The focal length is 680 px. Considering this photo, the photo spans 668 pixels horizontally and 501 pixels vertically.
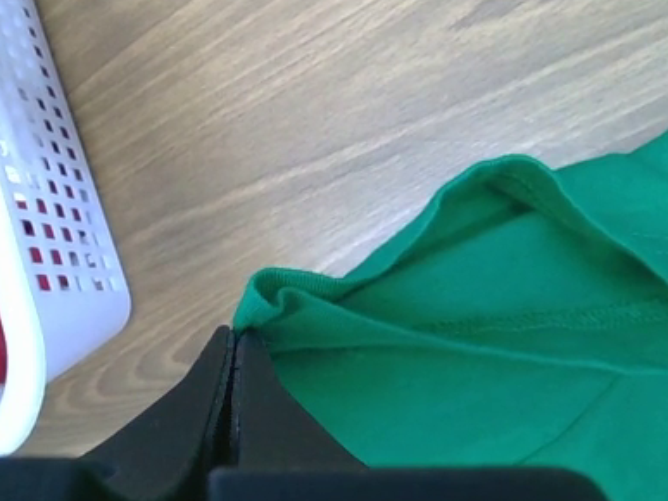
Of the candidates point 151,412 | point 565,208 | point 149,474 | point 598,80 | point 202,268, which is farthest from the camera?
point 202,268

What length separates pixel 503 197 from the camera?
22.9 centimetres

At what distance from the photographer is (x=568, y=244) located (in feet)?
0.738

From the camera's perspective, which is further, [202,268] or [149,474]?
[202,268]

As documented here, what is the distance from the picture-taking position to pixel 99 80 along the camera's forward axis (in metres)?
0.315

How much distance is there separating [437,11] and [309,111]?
0.061 metres

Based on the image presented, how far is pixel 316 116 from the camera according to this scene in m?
0.276

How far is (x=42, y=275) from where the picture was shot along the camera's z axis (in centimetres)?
23.3

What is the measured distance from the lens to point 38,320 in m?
0.204

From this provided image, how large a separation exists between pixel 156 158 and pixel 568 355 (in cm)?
19.2

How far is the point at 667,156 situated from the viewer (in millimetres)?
223

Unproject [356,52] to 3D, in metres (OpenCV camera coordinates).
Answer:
(0.008, -0.078, 0.269)

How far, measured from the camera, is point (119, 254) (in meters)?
0.314

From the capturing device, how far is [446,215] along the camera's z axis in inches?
9.13

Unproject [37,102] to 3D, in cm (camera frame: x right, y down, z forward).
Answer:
(-12.8, -6.4, 28.0)

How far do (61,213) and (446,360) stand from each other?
0.526 feet

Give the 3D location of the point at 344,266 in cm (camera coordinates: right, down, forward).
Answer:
(0.4, 0.7, 27.3)

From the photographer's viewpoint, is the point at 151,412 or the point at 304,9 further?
the point at 304,9

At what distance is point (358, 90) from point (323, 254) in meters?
0.066

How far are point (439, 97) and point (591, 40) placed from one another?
54 mm

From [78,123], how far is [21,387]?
0.530 feet

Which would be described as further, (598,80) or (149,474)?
(598,80)

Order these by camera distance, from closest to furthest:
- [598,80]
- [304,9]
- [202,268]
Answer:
[598,80]
[304,9]
[202,268]
